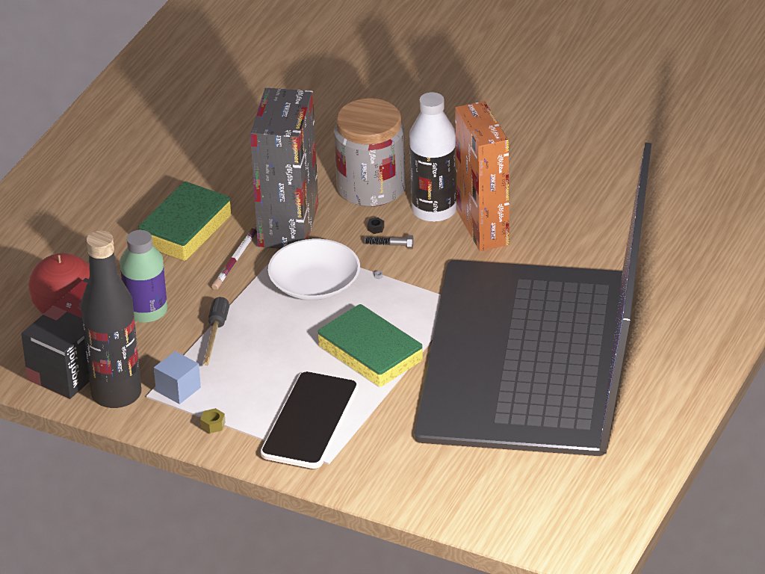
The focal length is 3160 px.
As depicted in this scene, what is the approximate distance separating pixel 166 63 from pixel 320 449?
818 mm

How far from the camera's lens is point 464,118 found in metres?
3.866

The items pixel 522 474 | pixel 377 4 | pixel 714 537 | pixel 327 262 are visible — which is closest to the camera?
pixel 522 474

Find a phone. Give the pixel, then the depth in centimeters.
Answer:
(309, 420), 367.6 centimeters

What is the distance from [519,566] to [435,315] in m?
0.439

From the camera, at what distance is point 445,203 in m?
3.961

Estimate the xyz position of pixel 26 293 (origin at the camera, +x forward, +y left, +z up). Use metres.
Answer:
(3.887, 0.438, -0.008)

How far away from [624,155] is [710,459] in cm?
94.2

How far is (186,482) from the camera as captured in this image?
15.992ft

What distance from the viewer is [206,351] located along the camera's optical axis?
376.9 cm

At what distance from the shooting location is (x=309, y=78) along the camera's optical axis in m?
4.220

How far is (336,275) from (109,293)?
1.213ft

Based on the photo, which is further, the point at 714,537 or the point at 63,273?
the point at 714,537

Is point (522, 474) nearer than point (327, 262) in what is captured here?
Yes

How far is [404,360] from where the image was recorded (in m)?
3.738

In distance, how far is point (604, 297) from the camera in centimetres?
382.9

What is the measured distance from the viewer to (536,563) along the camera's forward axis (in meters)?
3.498

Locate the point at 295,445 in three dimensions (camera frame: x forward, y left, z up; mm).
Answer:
(3644, 100, -182)
